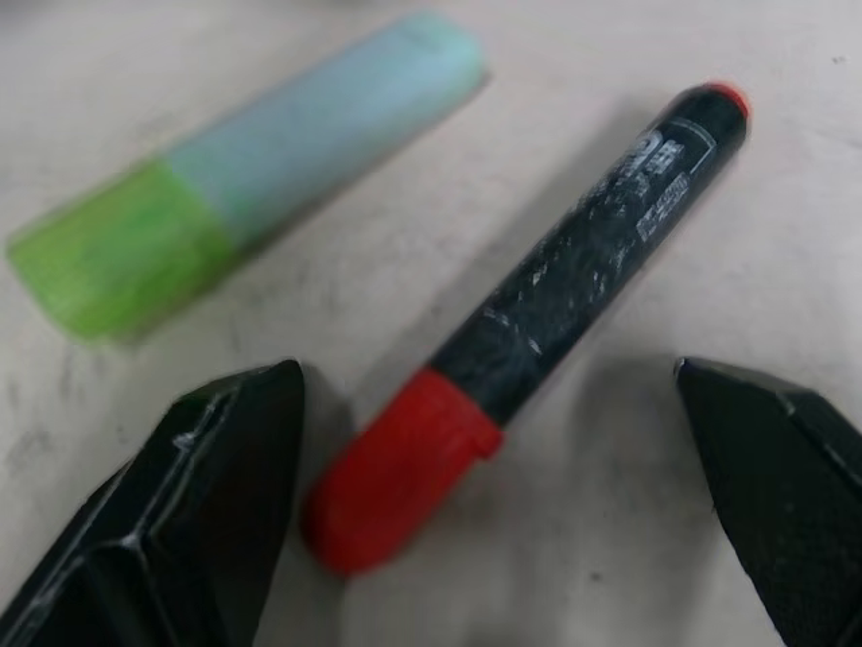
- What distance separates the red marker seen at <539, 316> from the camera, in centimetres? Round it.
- Approximately 9 cm.
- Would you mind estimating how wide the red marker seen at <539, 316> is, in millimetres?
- Approximately 17 mm.
